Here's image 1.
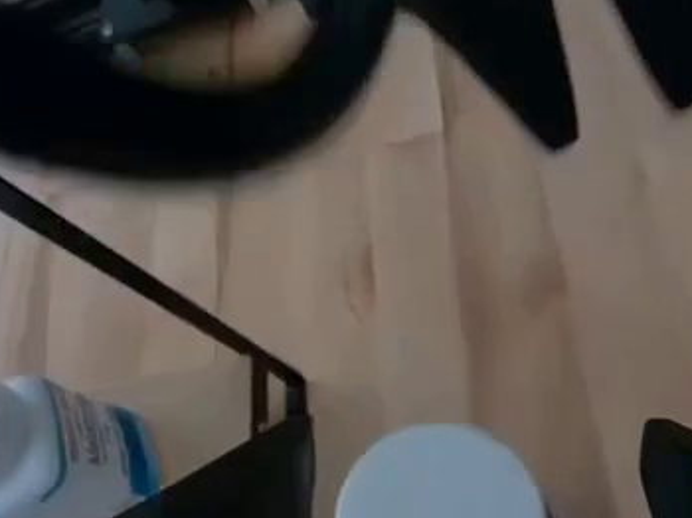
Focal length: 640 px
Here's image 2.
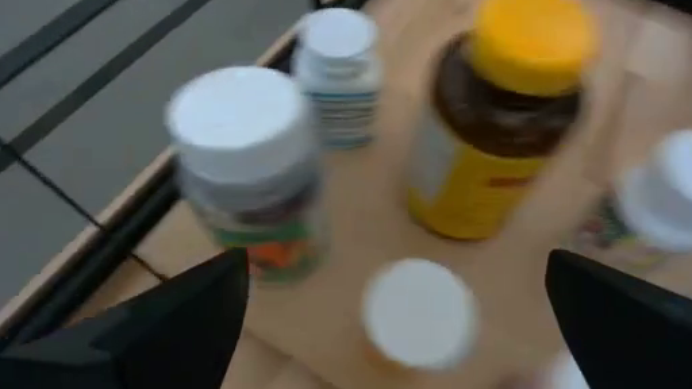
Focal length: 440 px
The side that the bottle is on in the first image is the left.
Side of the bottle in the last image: right.
